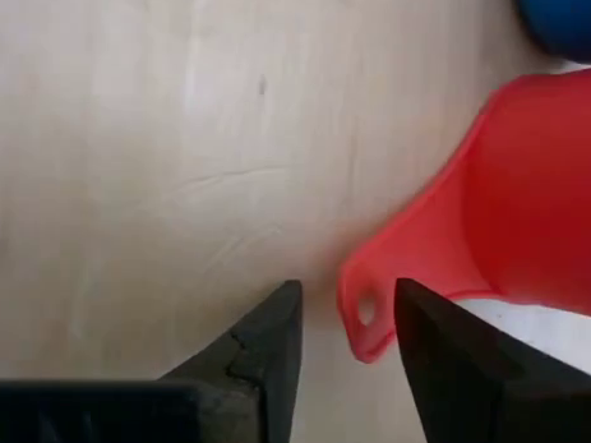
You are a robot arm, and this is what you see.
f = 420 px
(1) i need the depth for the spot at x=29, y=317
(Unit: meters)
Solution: Around 0.088 m.
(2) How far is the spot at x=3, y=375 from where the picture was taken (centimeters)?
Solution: Around 8.7 cm.
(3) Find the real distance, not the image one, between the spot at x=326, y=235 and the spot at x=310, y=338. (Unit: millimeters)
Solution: Around 30 mm.
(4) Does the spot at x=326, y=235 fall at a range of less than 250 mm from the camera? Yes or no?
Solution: Yes.
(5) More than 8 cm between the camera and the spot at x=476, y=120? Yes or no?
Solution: Yes.
